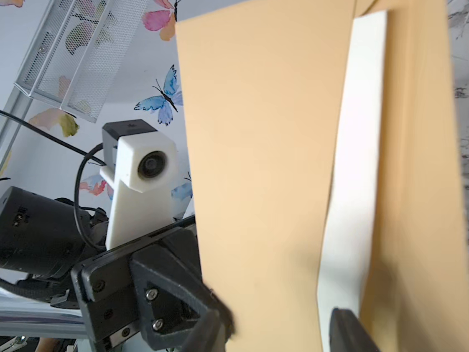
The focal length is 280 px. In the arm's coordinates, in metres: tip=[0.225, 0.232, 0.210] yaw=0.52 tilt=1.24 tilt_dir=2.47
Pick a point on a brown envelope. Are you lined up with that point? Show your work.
Brown envelope: pixel (263, 52)
Going straight down, the gripper lands at: (315, 335)
Error right in the image ≈ 0.032 m (measured in the arm's xy plane; from this camera angle, the point appears left of the landing spot)
Error up in the image ≈ 0.077 m
Image right, in the arm's axes = (cos(yaw), sin(yaw)) = (cos(0.52), sin(0.52)) = (0.868, 0.497)
Image up, in the arm's axes = (-sin(yaw), cos(yaw)) = (-0.497, 0.868)
Move = error right × image right + error up × image up = 0.032 × (0.868, 0.497) + 0.077 × (-0.497, 0.868) = (-0.010, 0.083) m
Goal = tip + move = (0.225, 0.232) + (-0.010, 0.083) = (0.215, 0.315) m
Distance to move = √((-0.010)² + 0.083²) = 0.084 m
Lined up (within 0.02 m)? 0.084 ≥ 0.02, so no
